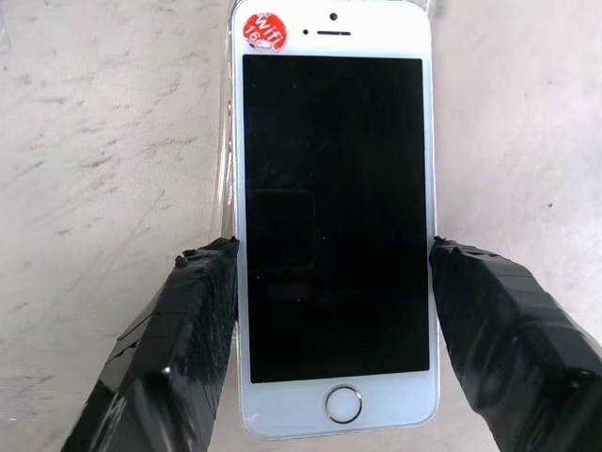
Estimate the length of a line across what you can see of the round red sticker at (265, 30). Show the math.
Real size ≈ 1.1 cm
Edge pixels: (244, 27), (286, 34)
Apparent size = √((286 − 244)² + (34 − 27)²) = 43 px
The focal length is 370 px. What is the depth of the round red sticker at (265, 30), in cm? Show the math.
Depth = focal length × real size / apparent size = 370 × 1.1 / 43 = 9.5 cm
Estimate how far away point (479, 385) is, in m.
0.073
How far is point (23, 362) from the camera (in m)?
0.098
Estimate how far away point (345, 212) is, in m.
0.099
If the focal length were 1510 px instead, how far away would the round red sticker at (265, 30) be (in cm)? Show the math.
Depth = focal length × real size / apparent size = 1510 × 1.1 / 43 = 38.6 cm
